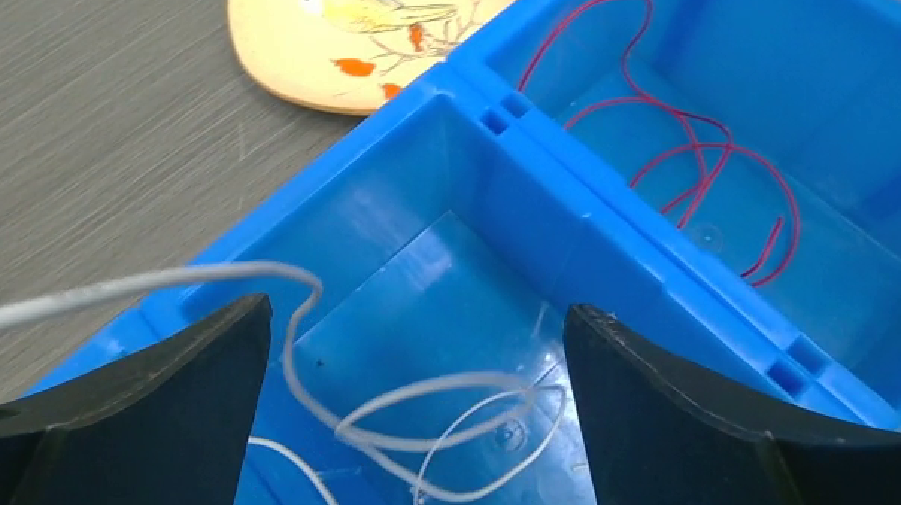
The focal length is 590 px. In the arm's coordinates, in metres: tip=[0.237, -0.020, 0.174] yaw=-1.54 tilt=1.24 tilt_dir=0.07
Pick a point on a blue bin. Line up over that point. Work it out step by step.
Blue bin: pixel (767, 40)
Where the gripper would land: (456, 395)
Gap right in the image ≈ 0.156 m
Gap up in the image ≈ 0.155 m
Image right, in the arm's axes = (cos(yaw), sin(yaw)) = (cos(-1.54), sin(-1.54)) = (0.031, -1.000)
Image up, in the arm's axes = (-sin(yaw), cos(yaw)) = (1.000, 0.031)
Move = gap right × image right + gap up × image up = 0.156 × (0.031, -1.000) + 0.155 × (1.000, 0.031) = (0.160, -0.151) m
Goal = tip + move = (0.237, -0.020) + (0.160, -0.151) = (0.397, -0.171) m
Length of the move = √(0.160² + (-0.151)²) = 0.220 m
Lined up to begin with (within 0.02 m)? 0.220 ≥ 0.02, so no
